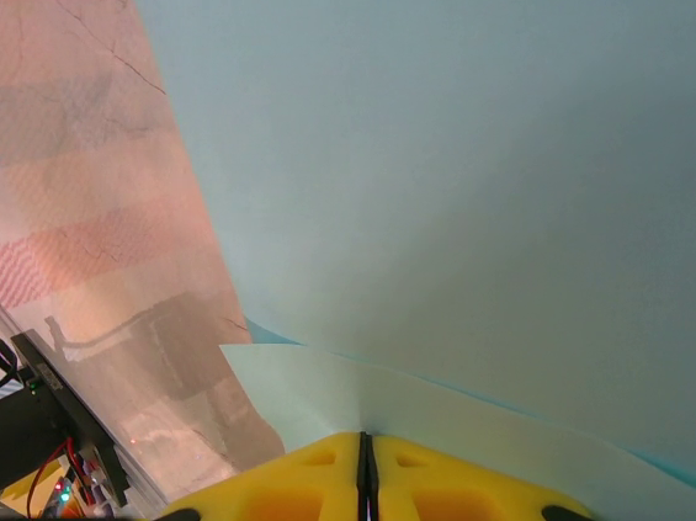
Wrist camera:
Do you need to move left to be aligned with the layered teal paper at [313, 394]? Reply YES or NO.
YES
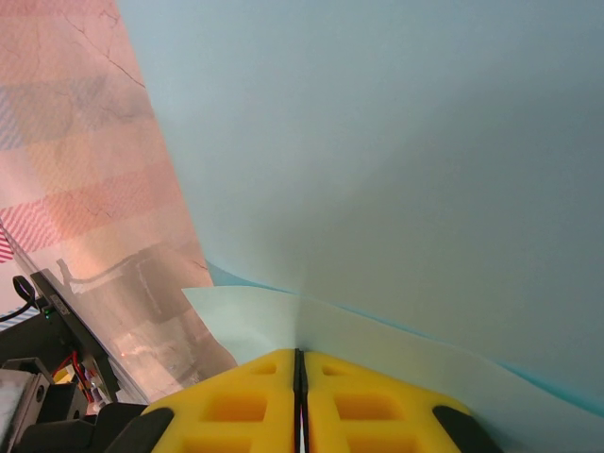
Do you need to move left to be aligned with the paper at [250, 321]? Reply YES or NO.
YES
